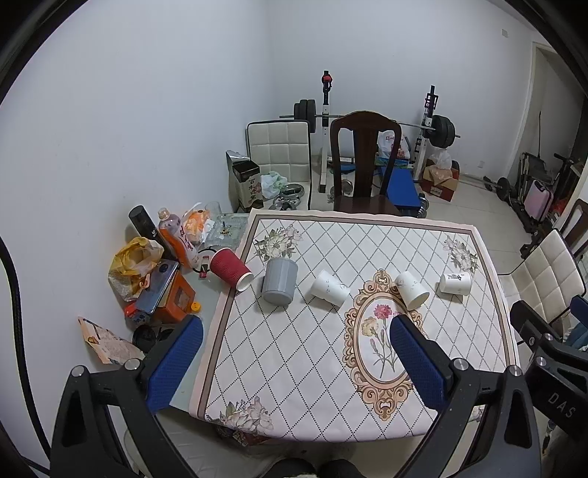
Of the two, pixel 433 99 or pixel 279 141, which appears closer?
pixel 279 141

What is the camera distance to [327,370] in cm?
45.2

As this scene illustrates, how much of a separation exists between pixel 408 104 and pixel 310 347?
2.37m

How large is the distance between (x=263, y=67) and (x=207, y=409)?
2.08 m

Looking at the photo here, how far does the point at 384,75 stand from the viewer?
1636 mm

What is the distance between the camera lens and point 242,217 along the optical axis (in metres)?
0.81

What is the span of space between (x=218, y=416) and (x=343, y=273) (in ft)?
1.66

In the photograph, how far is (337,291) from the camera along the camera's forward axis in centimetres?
53.3

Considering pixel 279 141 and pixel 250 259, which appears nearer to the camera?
pixel 250 259

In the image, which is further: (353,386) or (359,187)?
(359,187)

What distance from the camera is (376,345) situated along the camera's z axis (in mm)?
479

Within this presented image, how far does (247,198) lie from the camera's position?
48.83 inches

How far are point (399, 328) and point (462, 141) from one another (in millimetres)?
2894

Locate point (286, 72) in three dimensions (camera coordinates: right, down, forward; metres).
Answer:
(-0.072, -1.592, 1.746)

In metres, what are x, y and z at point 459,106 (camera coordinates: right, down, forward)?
(1.766, -1.455, 1.632)

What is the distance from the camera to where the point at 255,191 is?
1242 millimetres

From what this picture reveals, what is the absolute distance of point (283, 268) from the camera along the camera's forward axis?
56.3 cm
